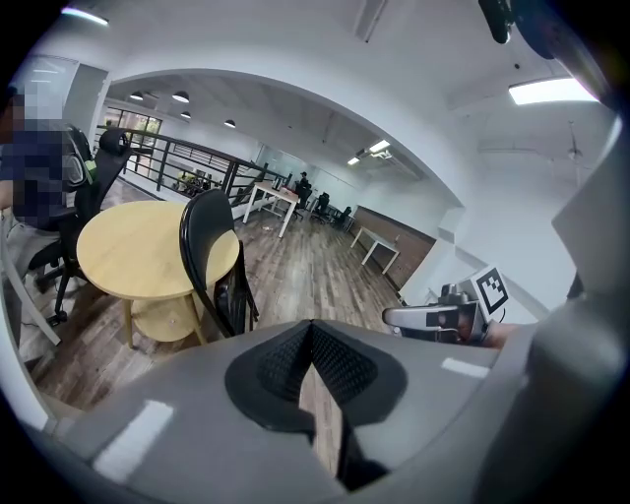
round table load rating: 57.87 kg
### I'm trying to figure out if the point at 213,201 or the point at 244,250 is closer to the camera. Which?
point at 213,201

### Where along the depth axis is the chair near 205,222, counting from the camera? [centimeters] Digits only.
37.2

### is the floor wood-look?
Yes, wood-look planks.

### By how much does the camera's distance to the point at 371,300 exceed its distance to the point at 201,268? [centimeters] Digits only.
187.1

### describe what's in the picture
A fisheye wrist view of a bright office with a round wooden table, black chairs, white desks, a dark railing, a partly blurred person on the left and a handheld device with a square marker on the right.

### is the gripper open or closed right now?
The jaws look nearly closed, with their tips together at the far end.

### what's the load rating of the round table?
57.87 kg

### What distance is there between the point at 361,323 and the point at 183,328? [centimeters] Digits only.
171.1

